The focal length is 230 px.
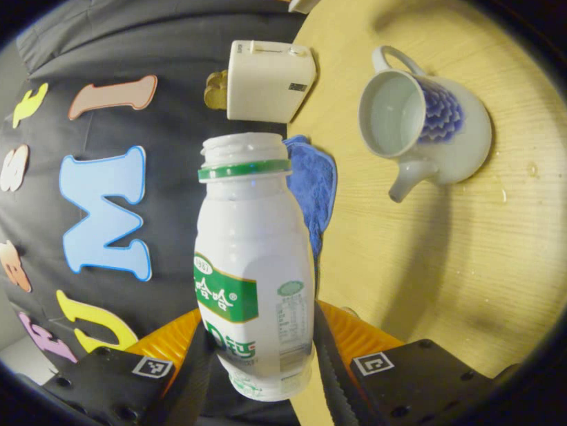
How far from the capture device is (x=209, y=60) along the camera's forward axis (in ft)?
1.571

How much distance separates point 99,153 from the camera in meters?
0.437

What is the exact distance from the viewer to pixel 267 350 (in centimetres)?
9.1

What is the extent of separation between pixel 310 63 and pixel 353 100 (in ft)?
0.485

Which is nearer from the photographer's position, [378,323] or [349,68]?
[378,323]

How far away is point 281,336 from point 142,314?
2.015 feet

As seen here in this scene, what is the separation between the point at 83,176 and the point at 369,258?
713 millimetres

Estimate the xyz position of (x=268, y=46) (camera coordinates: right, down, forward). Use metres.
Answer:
(-0.016, -0.350, 0.299)

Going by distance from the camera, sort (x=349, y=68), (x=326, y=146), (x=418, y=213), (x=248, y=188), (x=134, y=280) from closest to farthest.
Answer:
(x=248, y=188) < (x=418, y=213) < (x=349, y=68) < (x=326, y=146) < (x=134, y=280)

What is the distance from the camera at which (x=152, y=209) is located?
481 millimetres

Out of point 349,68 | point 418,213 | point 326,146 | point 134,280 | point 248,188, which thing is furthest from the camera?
point 134,280

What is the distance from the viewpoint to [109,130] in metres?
0.438

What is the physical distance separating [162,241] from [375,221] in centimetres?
47.9

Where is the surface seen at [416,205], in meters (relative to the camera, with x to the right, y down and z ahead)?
(0.137, -0.009, 0.196)

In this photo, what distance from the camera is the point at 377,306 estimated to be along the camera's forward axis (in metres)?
0.236

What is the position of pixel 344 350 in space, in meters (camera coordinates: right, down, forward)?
(0.030, 0.071, 0.080)

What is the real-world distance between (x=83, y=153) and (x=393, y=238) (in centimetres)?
76.7

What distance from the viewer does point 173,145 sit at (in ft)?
1.588

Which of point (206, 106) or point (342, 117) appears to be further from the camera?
point (206, 106)

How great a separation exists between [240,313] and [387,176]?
233 mm

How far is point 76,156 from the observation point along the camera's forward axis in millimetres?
417

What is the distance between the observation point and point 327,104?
364 mm
